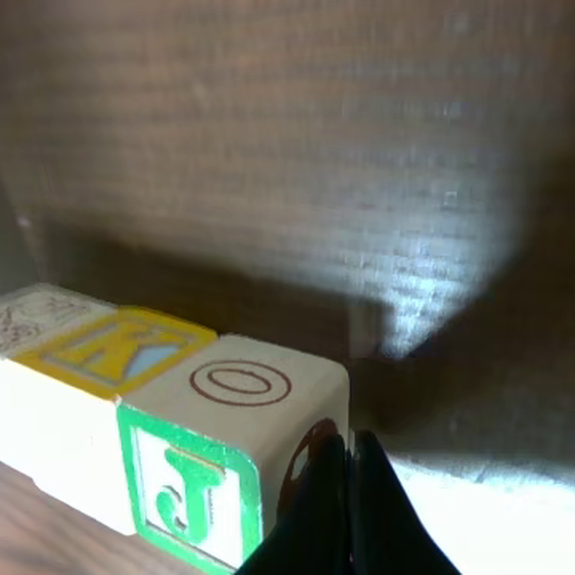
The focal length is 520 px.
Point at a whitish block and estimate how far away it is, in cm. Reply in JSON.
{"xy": [226, 425], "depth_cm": 8.0}
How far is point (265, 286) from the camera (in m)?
0.10
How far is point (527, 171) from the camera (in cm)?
7.2
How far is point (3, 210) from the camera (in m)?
0.13
